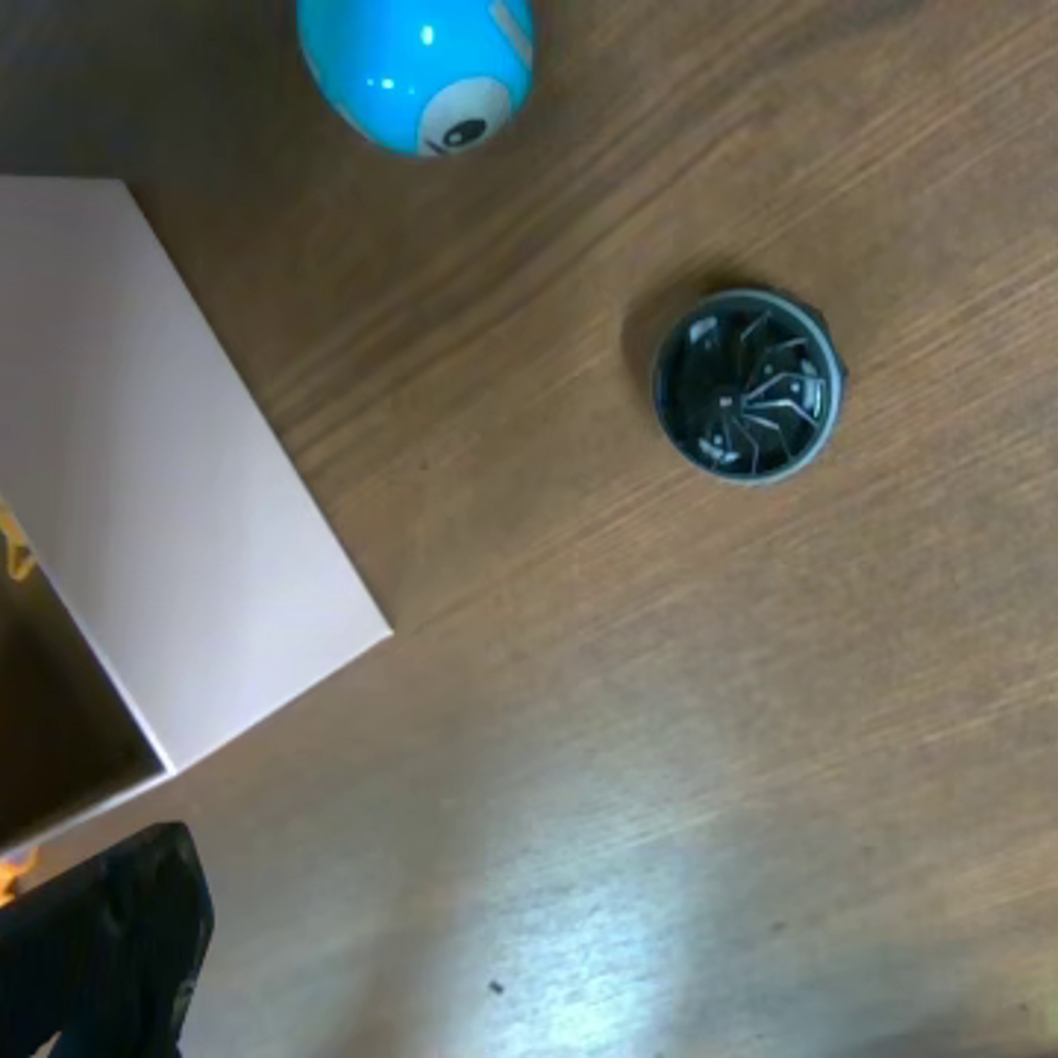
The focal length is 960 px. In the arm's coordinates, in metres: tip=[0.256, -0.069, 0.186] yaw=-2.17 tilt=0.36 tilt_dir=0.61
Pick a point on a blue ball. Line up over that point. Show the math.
Blue ball: pixel (415, 60)
Where the gripper would land: (898, 454)
Offset right in the image ≈ -0.116 m
Offset up in the image ≈ 0.100 m
Image right, in the arm's axes = (cos(yaw), sin(yaw)) = (cos(-2.17), sin(-2.17)) = (-0.564, -0.826)
Image up, in the arm's axes = (-sin(yaw), cos(yaw)) = (0.826, -0.564)
Move = offset right * image right + offset up * image up = -0.116 * (-0.564, -0.826) + 0.100 * (0.826, -0.564) = (0.148, 0.039) m
New position = tip + move = (0.256, -0.069) + (0.148, 0.039) = (0.404, -0.030) m
Distance to move = sqrt(0.148^2 + 0.039^2) = 0.153 m
Lined up before moving (within 0.02 m)? 0.153 >= 0.02, so no
